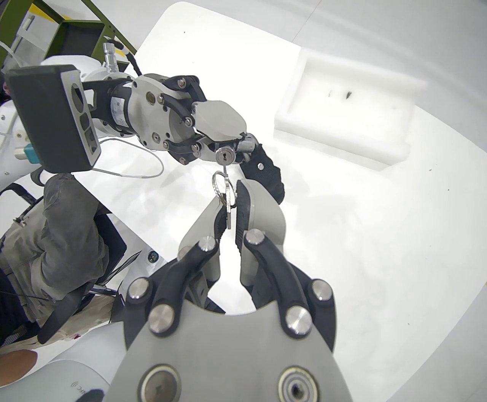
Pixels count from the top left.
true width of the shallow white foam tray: 0.167 meters
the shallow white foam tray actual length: 0.256 meters
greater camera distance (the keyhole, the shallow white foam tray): the shallow white foam tray
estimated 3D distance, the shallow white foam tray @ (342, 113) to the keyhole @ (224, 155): 0.323 meters
